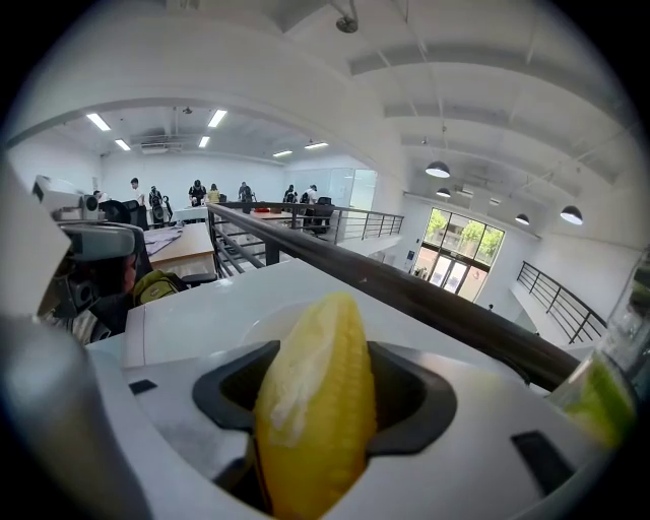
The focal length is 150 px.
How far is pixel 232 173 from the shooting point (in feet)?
14.708

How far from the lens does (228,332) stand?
135 mm

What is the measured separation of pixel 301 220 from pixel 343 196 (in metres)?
2.536

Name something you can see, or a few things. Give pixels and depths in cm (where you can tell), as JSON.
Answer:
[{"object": "white plate", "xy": [276, 323], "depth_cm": 16.1}, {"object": "corn cob", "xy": [316, 397]}]

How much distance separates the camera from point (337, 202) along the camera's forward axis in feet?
16.070

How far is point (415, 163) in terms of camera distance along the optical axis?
4.521 meters

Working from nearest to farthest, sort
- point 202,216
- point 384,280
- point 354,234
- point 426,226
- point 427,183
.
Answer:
point 384,280 → point 202,216 → point 354,234 → point 427,183 → point 426,226

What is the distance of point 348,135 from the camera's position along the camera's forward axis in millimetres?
2440

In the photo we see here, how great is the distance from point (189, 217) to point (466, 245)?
9116 mm

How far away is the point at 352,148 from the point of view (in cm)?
267.8

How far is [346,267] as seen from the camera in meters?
0.362

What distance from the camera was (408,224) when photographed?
6.148 m

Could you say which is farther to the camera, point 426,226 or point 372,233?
point 426,226

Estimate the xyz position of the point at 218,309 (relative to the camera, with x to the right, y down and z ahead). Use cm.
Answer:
(-12.9, 5.4, 16.2)

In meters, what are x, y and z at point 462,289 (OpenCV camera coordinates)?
(5.889, 1.082, 5.257)

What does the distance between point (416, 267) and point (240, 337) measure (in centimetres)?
774.1

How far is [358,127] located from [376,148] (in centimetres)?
89.2

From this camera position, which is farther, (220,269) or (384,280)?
(220,269)
